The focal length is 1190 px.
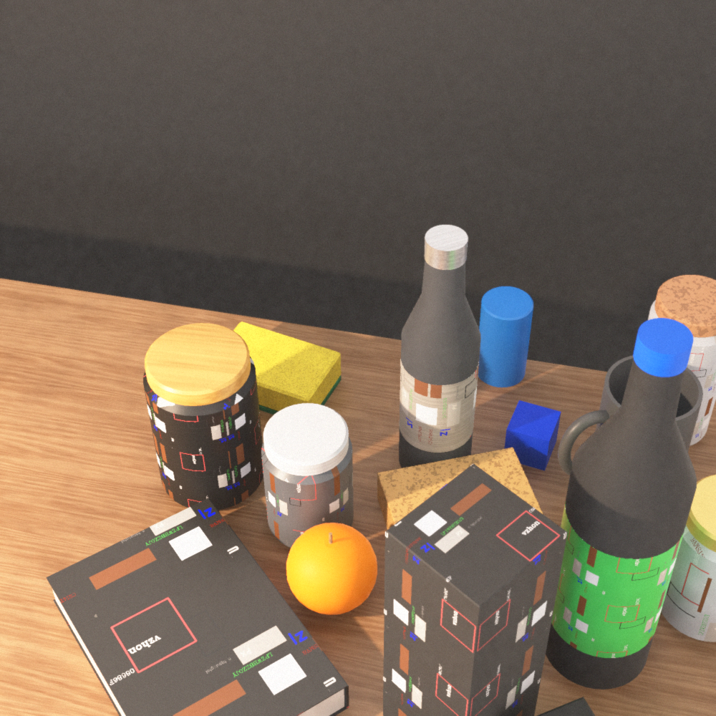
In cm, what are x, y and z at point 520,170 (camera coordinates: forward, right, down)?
(132.3, 18.2, -20.9)

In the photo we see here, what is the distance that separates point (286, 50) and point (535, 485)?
58.8 centimetres

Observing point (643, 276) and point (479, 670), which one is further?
point (643, 276)

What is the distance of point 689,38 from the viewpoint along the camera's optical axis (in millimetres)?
1173

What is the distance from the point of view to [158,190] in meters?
1.47

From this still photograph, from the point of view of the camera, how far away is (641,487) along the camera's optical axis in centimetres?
69.6

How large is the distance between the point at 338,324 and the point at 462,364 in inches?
26.68

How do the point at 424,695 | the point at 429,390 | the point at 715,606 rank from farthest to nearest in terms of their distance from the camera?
the point at 429,390 > the point at 715,606 > the point at 424,695

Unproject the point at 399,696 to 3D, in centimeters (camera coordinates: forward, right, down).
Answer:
(78.0, 2.7, 22.3)

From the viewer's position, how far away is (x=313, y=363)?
1026mm

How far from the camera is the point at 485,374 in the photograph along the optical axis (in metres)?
1.04

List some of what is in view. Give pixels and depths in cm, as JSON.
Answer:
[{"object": "bottle", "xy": [439, 357], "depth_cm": 87.2}, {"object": "jar", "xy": [306, 470], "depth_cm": 85.3}]

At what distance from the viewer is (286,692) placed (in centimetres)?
79.9

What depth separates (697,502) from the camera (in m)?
0.81

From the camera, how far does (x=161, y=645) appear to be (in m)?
0.83

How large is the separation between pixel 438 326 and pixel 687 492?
230mm

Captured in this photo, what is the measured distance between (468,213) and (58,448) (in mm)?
590
